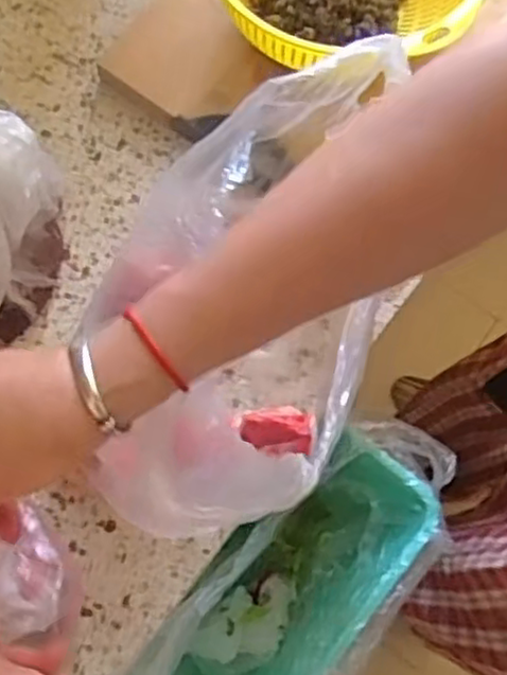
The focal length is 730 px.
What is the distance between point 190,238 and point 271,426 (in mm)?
142

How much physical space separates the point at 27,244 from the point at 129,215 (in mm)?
87

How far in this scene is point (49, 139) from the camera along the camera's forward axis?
23.24 inches

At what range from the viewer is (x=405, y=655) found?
121.6cm

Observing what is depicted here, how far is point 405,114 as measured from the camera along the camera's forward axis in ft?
0.92

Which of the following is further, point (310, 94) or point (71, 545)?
point (71, 545)

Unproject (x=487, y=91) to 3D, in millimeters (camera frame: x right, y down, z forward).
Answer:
(84, -90, 271)

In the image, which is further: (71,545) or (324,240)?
(71,545)

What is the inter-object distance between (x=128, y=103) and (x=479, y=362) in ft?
1.55

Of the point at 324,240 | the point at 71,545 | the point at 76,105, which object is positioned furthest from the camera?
the point at 76,105

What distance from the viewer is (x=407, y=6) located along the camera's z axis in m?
0.60

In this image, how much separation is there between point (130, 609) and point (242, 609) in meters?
0.17

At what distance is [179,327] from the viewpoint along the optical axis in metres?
0.28

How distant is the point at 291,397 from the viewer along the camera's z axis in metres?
0.54

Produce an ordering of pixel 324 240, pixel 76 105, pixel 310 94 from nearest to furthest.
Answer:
pixel 324 240 → pixel 310 94 → pixel 76 105

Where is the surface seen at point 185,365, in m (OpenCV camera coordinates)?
(-0.028, 0.011, 0.292)

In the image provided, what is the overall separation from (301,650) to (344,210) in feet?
1.30

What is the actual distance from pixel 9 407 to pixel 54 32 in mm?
457

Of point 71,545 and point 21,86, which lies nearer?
point 71,545

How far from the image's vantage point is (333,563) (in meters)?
0.63

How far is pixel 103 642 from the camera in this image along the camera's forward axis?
0.49m

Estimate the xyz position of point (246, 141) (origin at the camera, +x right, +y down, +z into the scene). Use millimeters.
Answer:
(-5, -120, 445)

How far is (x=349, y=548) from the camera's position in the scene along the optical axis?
64.1 cm
